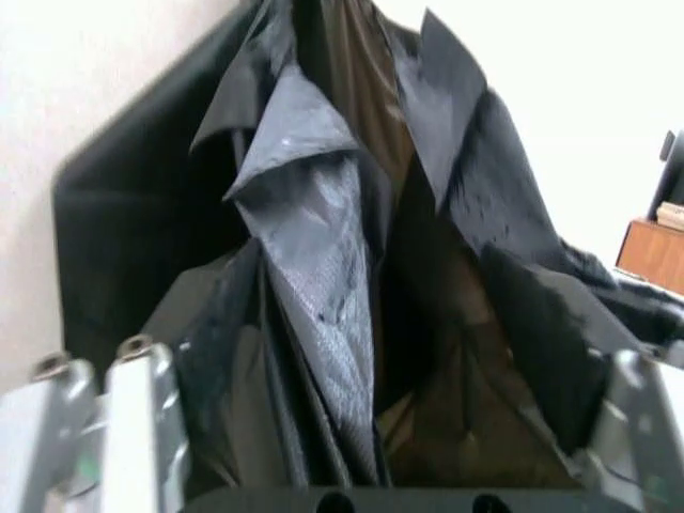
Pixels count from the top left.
The point at x=583, y=94 is at a depth of 47 cm.
The point at x=605, y=107 sits 53 cm from the camera.
The range from the camera to the point at x=105, y=56 is 22 cm.
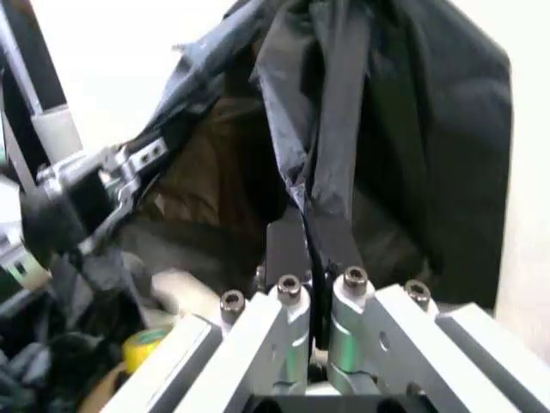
The point at x=42, y=366 is at a depth of 55 cm.
The point at x=68, y=345 sits 59 cm from the camera.
The range from the camera to the point at x=512, y=305 is 43 cm.
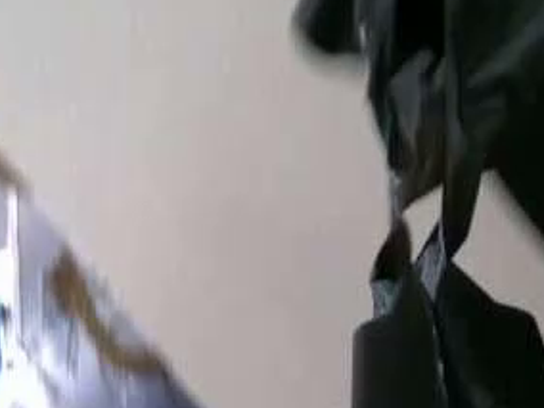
The point at x=315, y=169 is at a depth of 43 cm.
The point at x=317, y=374 sits 53 cm from the camera.
The range from the camera to the point at x=338, y=330 is 49 cm.
